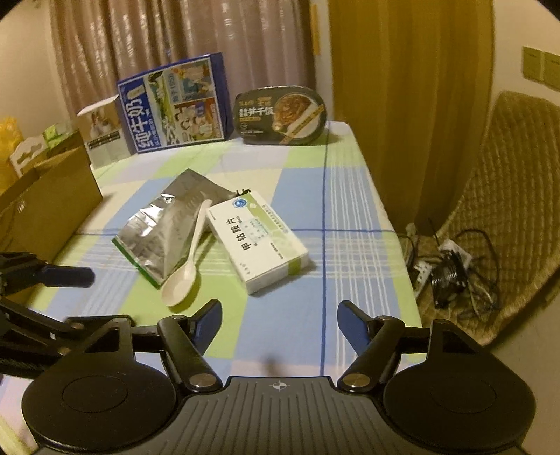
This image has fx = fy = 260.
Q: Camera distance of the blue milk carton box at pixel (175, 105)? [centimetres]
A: Somewhere near 54.2 cm.
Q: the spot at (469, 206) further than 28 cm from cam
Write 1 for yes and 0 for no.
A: 1
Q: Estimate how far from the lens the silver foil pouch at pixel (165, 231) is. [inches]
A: Close to 11.4 in.
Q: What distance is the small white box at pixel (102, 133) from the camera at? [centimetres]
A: Approximately 56.1 cm.
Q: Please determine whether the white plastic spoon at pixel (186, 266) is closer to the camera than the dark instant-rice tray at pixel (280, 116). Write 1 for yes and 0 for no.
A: 1
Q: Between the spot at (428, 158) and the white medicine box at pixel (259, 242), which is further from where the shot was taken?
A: That's the spot at (428, 158).
